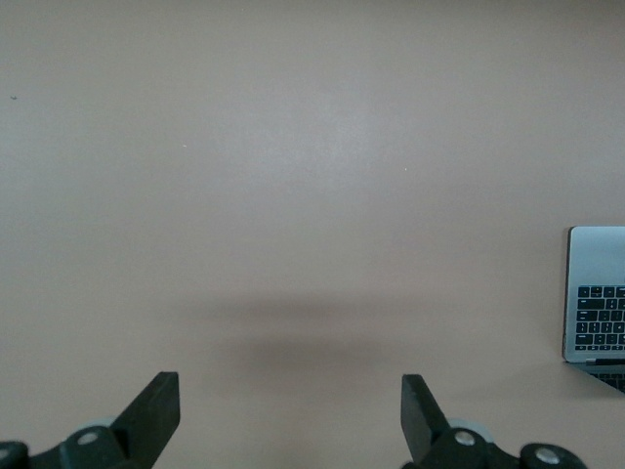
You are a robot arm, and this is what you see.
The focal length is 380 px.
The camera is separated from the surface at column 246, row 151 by 56 centimeters.
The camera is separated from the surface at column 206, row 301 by 57 centimeters.
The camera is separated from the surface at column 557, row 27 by 54 centimeters.
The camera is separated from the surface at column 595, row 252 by 57 centimeters.
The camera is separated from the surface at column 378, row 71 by 55 centimeters.
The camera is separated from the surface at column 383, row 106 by 55 centimeters.
